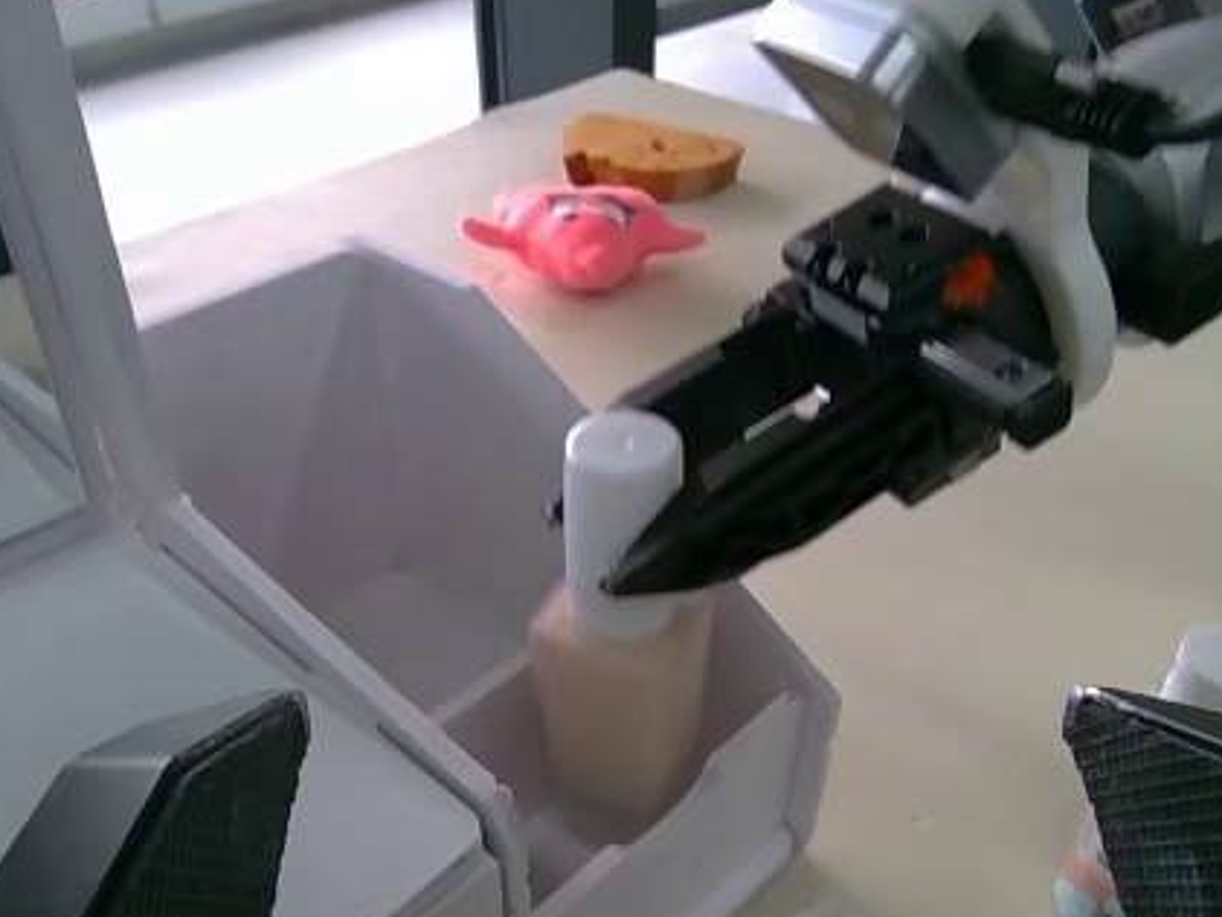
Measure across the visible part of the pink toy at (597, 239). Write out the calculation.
Real size ≈ 12.2 cm
Edge pixels: (474, 239), (703, 239)
Apparent size = 703 - 474 = 229 px
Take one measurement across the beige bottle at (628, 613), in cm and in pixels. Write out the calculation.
Real size ≈ 3.9 cm
Edge pixels: (545, 607), (710, 619)
Apparent size = √((710 - 545)² + (619 - 607)²) = 165 px
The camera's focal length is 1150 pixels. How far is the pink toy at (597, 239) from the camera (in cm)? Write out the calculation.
Depth = focal length · real size / apparent size = 1150 · 12.2 / 229 = 61.3 cm
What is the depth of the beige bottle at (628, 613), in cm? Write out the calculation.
Depth = focal length · real size / apparent size = 1150 · 3.9 / 165 = 27.2 cm
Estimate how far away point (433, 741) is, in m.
0.207
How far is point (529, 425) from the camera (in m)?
0.315
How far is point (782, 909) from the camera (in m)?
0.325
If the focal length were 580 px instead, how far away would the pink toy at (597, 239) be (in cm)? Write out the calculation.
Depth = focal length · real size / apparent size = 580 · 12.2 / 229 = 30.9 cm
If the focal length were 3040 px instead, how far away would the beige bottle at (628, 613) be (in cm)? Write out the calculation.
Depth = focal length · real size / apparent size = 3040 · 3.9 / 165 = 71.9 cm
